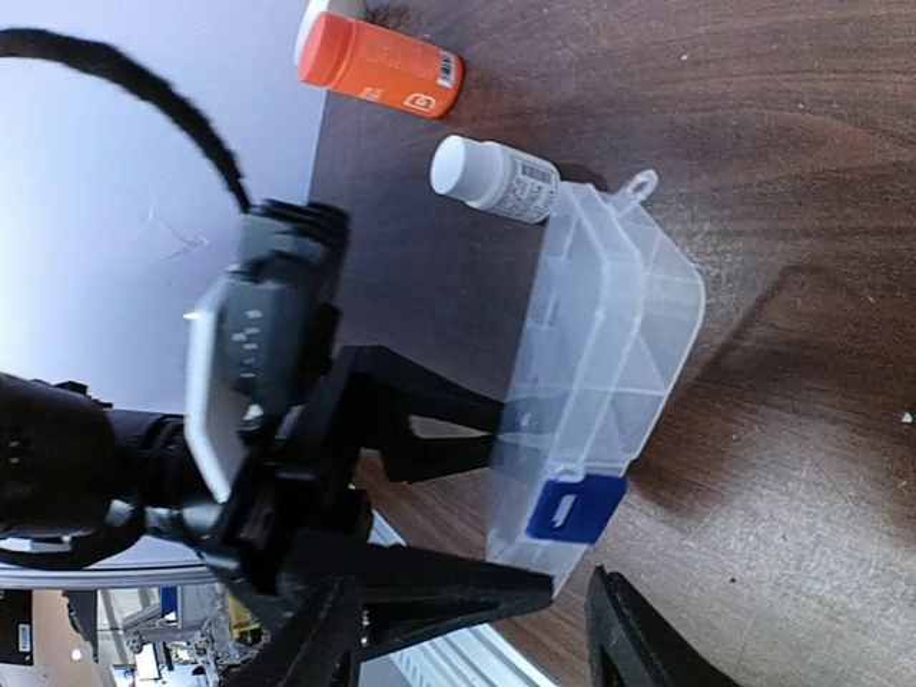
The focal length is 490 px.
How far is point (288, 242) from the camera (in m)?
0.106
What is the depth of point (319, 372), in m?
0.141
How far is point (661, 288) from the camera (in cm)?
8.9
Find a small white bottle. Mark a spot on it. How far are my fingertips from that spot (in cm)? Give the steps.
Where the fingertips would meet: pixel (473, 600), depth ~ 9.2 cm
Small white bottle: pixel (501, 179), depth ~ 21.3 cm
Ahead = object depth - fingertip depth = 21.3 - 9.2 = 12.1 cm
Right of the fingertips ~ 1.5 cm
Down from the fingertips ~ -12.8 cm
Straight-line distance = sqrt(ahead**2 + right**2 + down**2) = sqrt(12.1**2 + 1.5**2 + (-12.8)**2) = 17.7 cm
